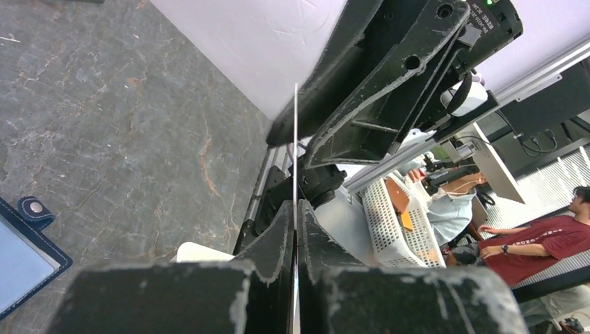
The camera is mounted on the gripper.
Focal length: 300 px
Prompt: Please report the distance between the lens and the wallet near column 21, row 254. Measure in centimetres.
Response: 23.9 centimetres

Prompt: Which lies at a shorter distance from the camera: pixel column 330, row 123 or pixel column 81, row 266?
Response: pixel column 330, row 123

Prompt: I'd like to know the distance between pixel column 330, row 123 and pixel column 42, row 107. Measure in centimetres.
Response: 36.4 centimetres

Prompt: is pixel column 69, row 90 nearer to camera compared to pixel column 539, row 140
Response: yes

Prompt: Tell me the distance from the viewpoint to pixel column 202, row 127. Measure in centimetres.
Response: 54.1 centimetres

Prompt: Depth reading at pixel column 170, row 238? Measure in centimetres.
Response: 37.3 centimetres

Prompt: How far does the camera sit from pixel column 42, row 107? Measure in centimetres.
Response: 33.7 centimetres

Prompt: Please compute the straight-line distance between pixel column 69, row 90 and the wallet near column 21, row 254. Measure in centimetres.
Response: 22.5 centimetres

